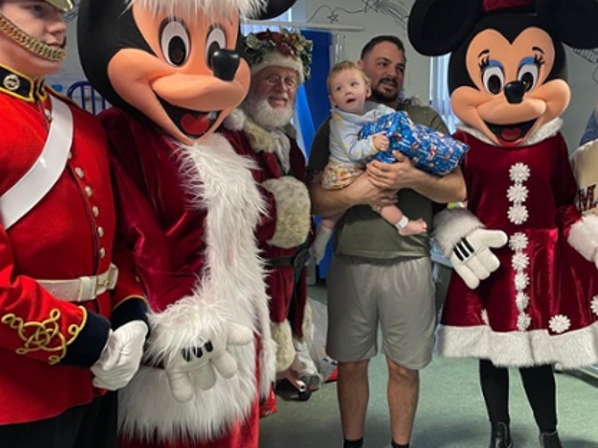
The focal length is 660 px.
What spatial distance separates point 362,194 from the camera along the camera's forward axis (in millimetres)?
2005

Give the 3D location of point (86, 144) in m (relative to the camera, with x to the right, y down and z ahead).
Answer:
(-0.41, -0.16, 1.32)

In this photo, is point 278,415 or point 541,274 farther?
point 278,415

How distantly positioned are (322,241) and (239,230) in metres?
0.69

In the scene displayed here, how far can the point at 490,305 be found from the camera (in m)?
2.13

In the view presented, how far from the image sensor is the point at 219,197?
1.43 metres

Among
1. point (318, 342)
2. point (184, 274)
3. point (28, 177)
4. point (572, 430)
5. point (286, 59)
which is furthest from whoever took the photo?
point (318, 342)

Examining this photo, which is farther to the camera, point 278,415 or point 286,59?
point 278,415

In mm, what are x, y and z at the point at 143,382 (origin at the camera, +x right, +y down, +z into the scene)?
(-331, 339, 1431)

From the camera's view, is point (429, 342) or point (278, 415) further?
point (278, 415)

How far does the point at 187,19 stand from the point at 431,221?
3.64 ft

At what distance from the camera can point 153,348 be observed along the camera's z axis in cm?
137

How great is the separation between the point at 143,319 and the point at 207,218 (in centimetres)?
25

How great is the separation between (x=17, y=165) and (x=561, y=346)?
1.67 meters

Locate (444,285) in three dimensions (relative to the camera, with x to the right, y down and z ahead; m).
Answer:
(0.92, 0.39, 4.11)

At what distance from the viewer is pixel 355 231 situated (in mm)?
2108

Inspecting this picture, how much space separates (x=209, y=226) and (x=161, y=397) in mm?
377

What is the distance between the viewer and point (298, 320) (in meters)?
2.06

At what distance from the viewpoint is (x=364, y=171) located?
6.68ft

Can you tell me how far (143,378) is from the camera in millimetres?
1432

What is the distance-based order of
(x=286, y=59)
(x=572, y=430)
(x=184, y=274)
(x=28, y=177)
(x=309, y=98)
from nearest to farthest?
(x=28, y=177) → (x=184, y=274) → (x=286, y=59) → (x=572, y=430) → (x=309, y=98)

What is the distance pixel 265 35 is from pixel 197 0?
52 centimetres

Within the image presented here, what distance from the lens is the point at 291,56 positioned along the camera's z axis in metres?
1.89
